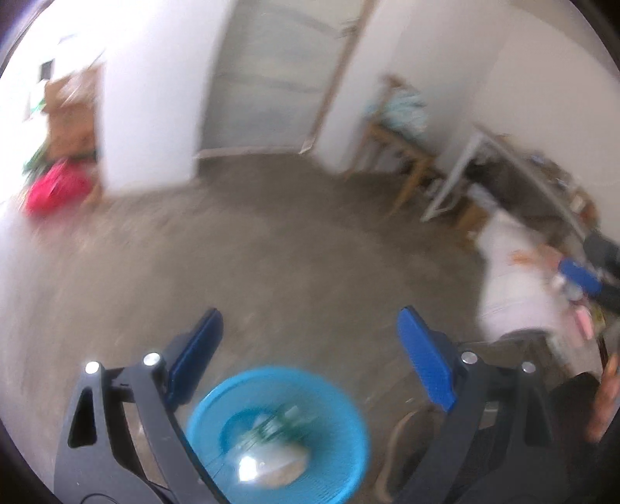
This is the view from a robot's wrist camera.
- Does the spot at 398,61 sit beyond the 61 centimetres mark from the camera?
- Yes.
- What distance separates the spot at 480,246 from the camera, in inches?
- 26.7 inches.
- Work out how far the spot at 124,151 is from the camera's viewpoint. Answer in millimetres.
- 633 millimetres.
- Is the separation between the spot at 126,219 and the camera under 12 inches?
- No.
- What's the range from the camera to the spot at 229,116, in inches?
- 42.0 inches.
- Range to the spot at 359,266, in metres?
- 0.926 metres.
